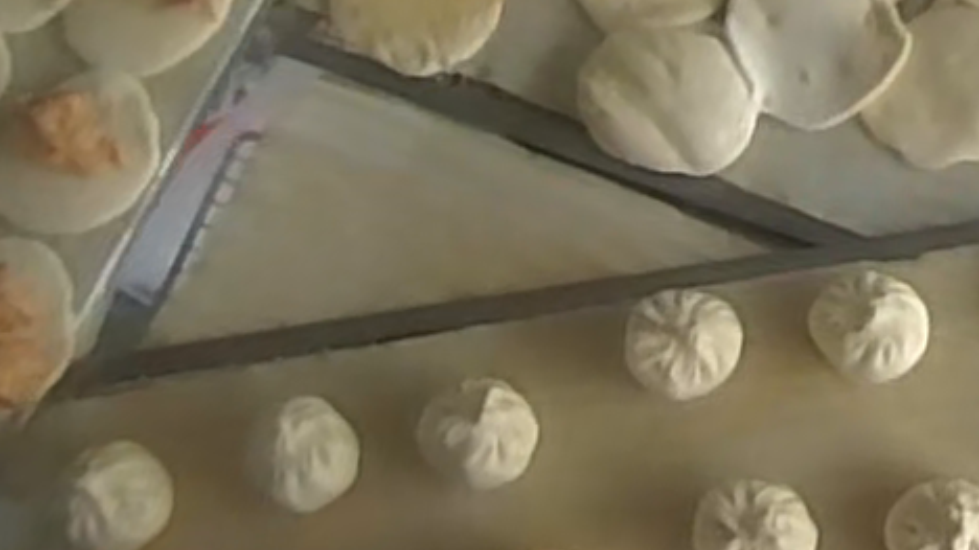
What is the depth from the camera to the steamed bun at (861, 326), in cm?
71.6
